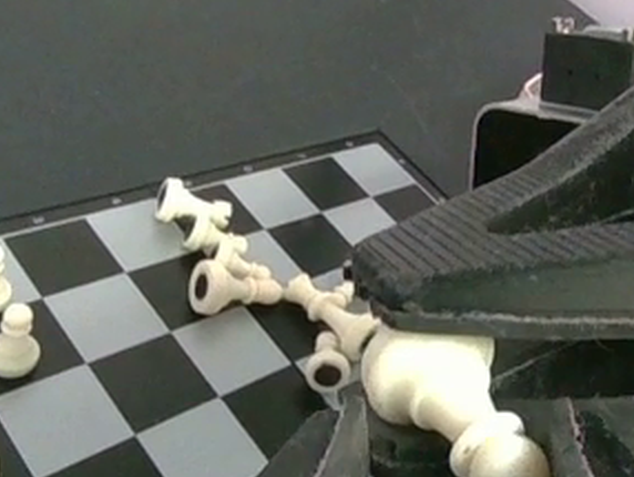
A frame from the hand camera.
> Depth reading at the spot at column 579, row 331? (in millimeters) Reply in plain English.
It's 92 mm away.
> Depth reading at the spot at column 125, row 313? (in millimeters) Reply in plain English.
It's 323 mm away.
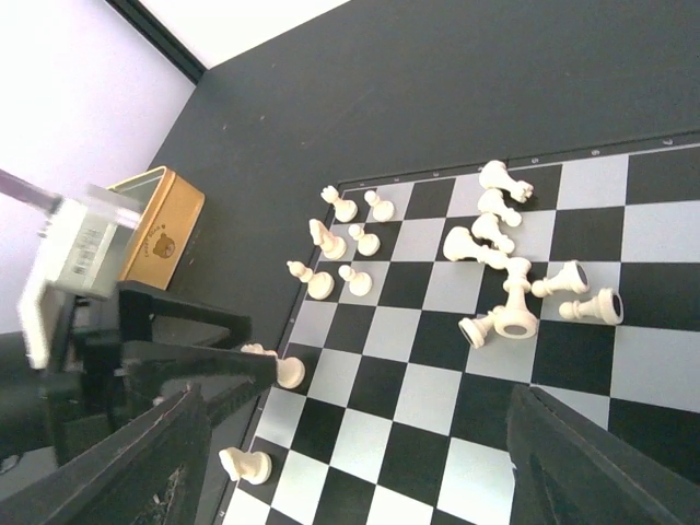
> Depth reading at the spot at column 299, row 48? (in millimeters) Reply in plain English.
It's 579 mm away.
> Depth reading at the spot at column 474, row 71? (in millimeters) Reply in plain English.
It's 344 mm away.
